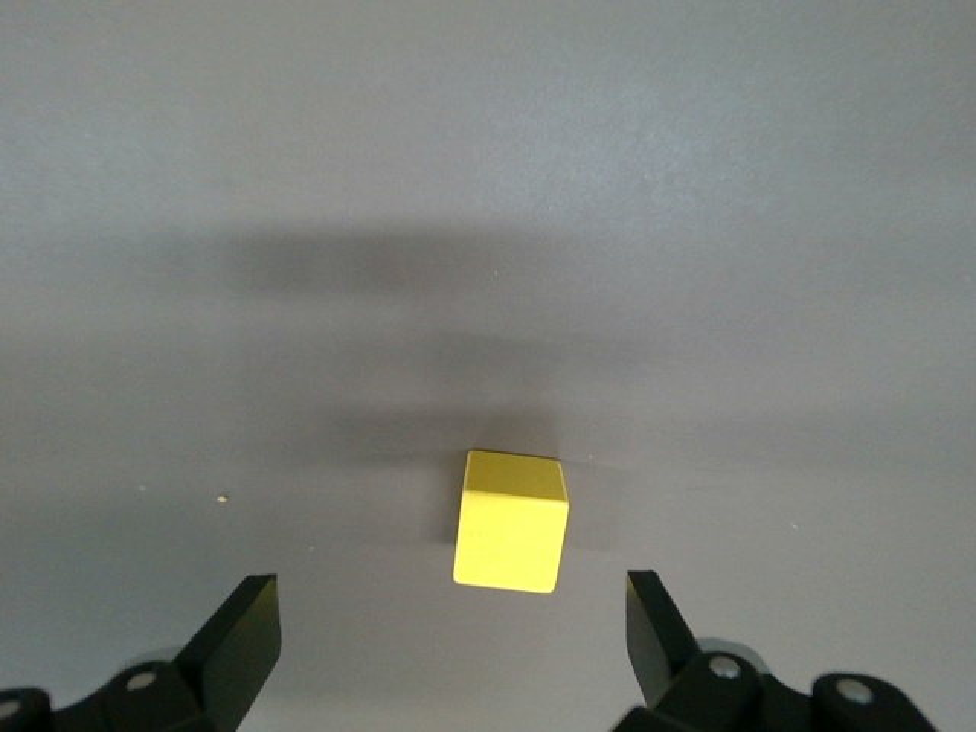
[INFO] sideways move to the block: Right 2.2 cm
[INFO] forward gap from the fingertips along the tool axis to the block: 10.5 cm
